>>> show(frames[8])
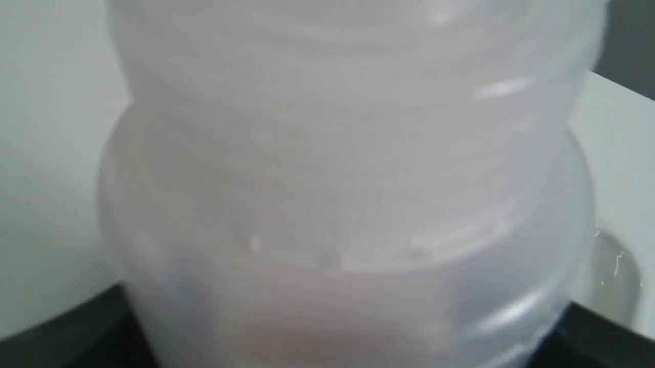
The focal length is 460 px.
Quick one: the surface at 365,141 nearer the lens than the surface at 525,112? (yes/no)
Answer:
Yes
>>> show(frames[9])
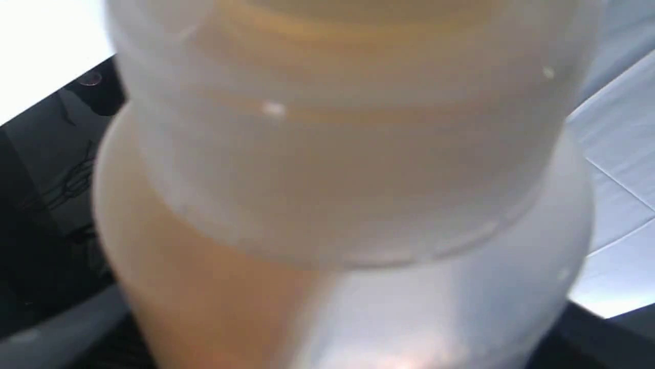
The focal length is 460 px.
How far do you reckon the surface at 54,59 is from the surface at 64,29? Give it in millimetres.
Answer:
22 mm
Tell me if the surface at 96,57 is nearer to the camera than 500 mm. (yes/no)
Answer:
Yes
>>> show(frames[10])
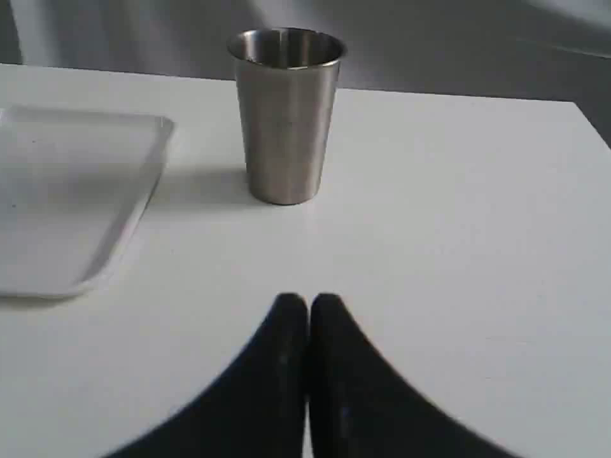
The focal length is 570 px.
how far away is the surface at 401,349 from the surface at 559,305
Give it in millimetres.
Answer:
124 mm
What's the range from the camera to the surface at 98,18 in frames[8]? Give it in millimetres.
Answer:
300 mm
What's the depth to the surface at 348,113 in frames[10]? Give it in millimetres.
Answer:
624 mm
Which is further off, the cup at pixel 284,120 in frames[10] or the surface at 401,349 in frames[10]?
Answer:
The cup at pixel 284,120 in frames[10]
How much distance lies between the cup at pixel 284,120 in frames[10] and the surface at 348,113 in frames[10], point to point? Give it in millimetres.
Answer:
229 mm
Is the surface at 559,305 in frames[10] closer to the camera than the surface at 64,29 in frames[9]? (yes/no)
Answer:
No
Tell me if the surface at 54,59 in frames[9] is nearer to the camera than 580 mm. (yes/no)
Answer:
Yes
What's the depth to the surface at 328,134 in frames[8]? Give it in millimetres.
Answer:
269 mm
